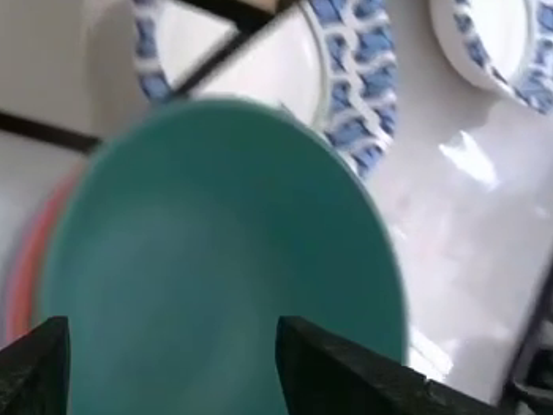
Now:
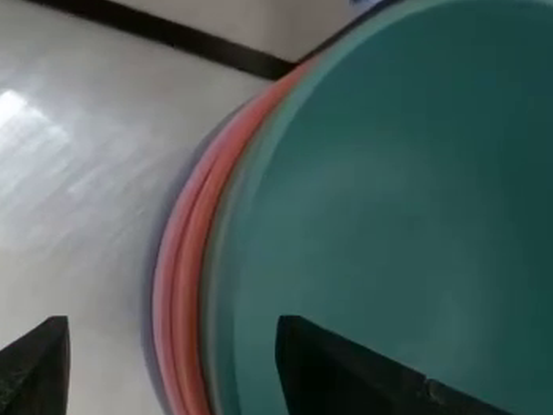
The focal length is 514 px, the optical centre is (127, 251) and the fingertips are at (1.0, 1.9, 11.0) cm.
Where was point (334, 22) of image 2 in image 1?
[140, 109]
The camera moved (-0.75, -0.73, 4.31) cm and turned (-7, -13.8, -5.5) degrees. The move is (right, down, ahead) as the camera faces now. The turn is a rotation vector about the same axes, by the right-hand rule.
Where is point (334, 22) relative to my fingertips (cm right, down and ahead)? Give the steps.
Match in image 1: (140, 109)
Lens distortion: small
With the camera's turn undone = (140, 109) rotated by (7, 13.8, 5.5) degrees = (289, 39)
Shift in x = 289 − 334 = -45 px
Pixels from centre = 289 − 127 = 162 px
Depth = (focal length × move right − pixels from centre × move ahead) ÷ shift = (514 × (-0.75) − 162 × 4.31) ÷ (-45) = (-385.5 − 698.22) ÷ (-45) = -1083.72 ÷ (-45) = 24.1 cm
Right of the camera ≈ 9.8 cm
Down from the camera ≈ -10.8 cm
From the fingertips = (right, down, depth) − fingertips = (9.8, -10.8, 24.1) − (1.0, 1.9, 11.0) = (8.8, -12.7, 13.1) cm
Between the fingers? no
